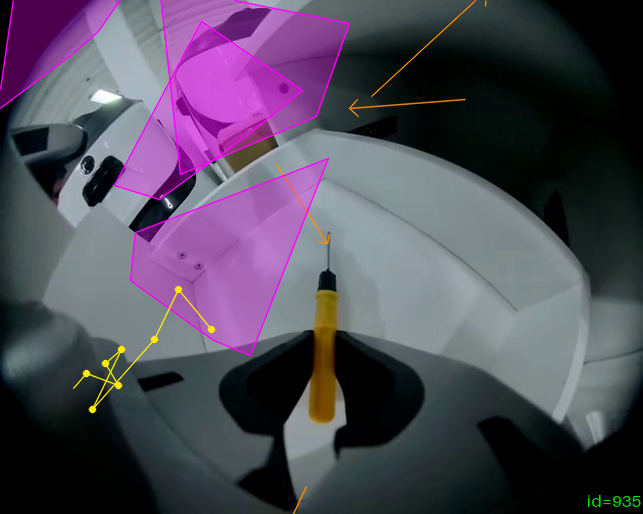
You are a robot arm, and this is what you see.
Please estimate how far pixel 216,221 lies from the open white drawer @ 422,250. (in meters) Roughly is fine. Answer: 0.26
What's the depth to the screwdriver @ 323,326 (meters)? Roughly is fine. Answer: 0.11
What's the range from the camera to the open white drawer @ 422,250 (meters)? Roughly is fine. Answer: 0.14
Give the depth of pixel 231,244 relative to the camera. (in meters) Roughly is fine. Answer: 0.21
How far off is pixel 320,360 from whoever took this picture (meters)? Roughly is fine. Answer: 0.10
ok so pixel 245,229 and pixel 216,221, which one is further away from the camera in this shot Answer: pixel 245,229
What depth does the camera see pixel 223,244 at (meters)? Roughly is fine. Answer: 0.20
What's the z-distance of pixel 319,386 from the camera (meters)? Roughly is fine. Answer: 0.09
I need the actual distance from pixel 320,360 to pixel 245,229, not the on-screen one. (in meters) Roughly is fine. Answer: 0.20
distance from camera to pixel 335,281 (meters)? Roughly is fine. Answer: 0.13
